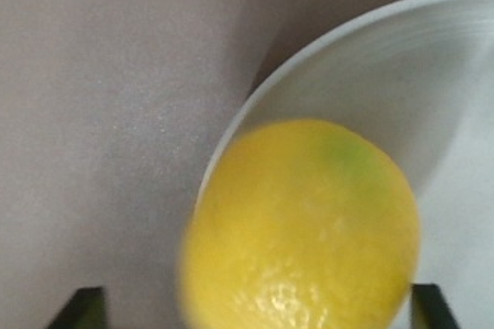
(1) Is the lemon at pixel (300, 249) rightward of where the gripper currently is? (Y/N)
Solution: Y
